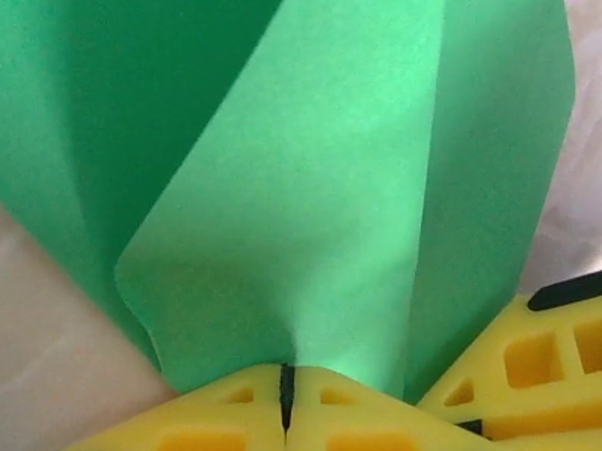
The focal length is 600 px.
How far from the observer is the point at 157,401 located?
0.083 m

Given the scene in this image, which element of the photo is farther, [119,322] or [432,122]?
[432,122]

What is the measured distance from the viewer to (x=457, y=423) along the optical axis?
0.108 meters

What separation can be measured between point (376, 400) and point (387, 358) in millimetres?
30

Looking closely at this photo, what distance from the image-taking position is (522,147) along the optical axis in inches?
4.79

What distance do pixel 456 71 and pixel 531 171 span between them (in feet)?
0.122

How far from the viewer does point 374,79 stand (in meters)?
0.083

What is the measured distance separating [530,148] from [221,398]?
8.2 centimetres

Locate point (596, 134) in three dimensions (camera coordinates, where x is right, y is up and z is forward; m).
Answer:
(0.069, 0.021, 0.140)

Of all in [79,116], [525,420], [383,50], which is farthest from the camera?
[525,420]

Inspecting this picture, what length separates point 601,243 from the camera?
161mm

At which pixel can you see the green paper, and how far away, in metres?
[337, 115], 0.081 metres

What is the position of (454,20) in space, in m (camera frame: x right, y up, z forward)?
(0.025, 0.034, 0.096)

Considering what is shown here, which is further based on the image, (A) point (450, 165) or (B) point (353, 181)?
(A) point (450, 165)

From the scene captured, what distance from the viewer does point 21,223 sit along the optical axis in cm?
6.2

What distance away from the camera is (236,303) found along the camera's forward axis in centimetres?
8.3

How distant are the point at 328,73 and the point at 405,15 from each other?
0.62 inches

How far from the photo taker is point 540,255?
0.463ft
